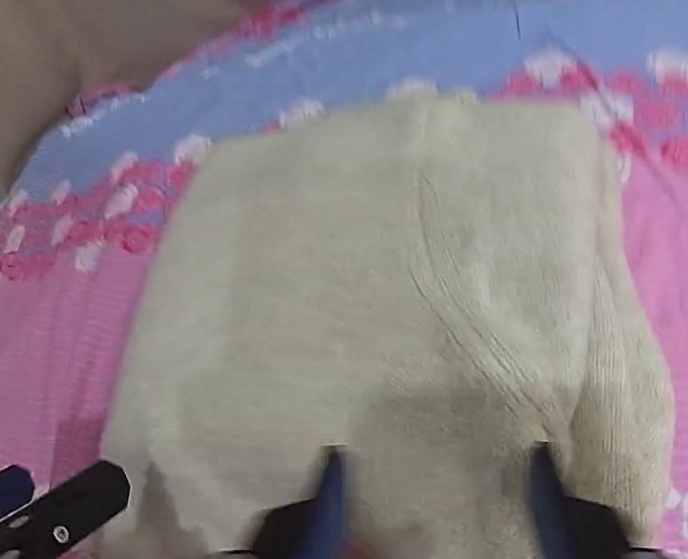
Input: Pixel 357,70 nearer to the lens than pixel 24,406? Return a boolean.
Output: False
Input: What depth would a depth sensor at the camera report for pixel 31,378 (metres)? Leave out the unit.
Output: 0.422
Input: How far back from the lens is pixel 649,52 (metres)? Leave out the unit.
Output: 0.363
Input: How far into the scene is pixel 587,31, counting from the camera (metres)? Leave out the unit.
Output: 0.400
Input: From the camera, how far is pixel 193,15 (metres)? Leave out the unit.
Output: 0.584
